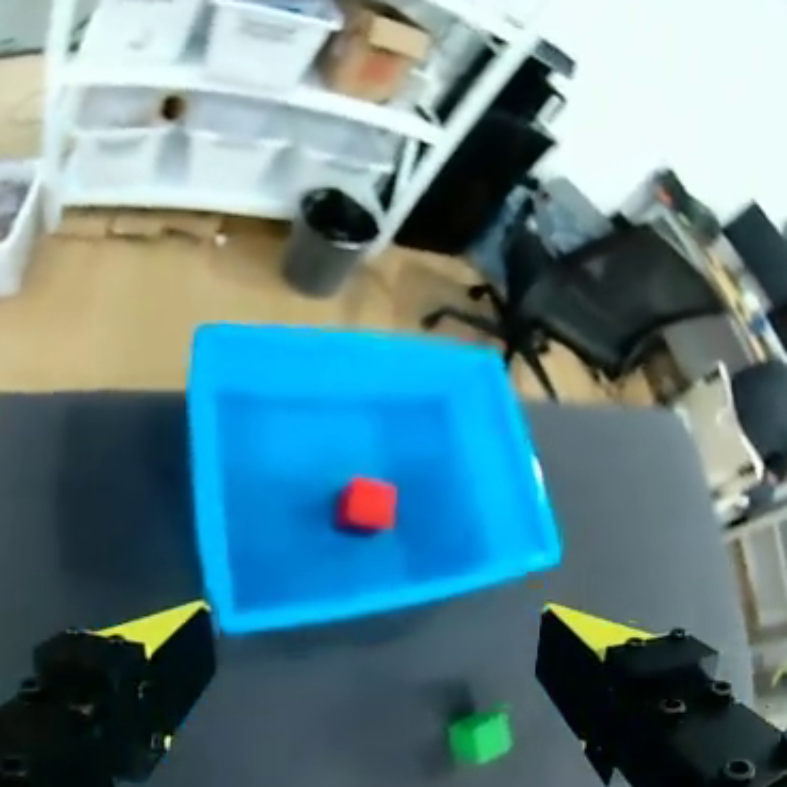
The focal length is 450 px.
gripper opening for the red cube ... 4 centimetres.
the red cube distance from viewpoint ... 28 centimetres.
